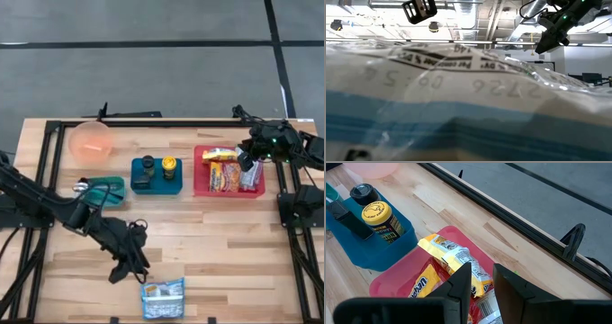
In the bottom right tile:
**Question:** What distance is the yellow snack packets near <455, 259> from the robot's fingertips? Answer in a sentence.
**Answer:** It's 0.094 metres.

